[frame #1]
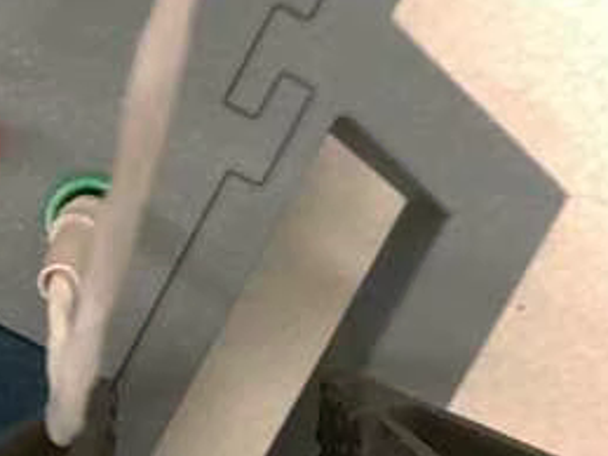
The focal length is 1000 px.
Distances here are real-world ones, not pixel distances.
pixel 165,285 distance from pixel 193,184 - 15 millimetres
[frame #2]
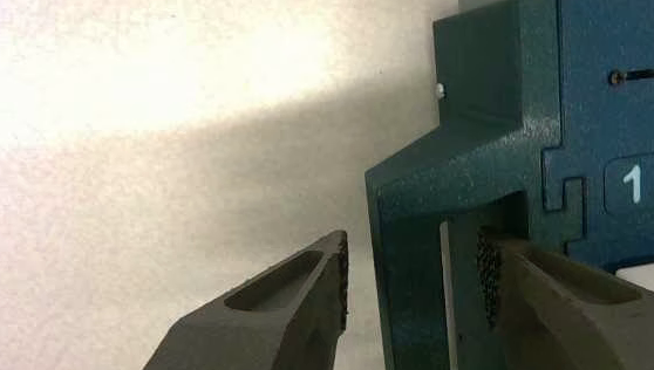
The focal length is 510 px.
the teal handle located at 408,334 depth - 128 millimetres
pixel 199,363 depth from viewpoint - 76 millimetres
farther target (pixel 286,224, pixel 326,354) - pixel 286,224
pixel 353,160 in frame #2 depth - 207 millimetres
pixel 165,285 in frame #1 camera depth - 144 millimetres
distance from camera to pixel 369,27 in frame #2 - 196 millimetres
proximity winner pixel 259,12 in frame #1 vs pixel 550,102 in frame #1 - pixel 259,12 in frame #1
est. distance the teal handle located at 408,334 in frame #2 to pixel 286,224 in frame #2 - 94 millimetres
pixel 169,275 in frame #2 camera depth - 212 millimetres
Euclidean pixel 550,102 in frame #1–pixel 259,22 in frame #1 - 119 millimetres
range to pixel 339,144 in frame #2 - 206 millimetres
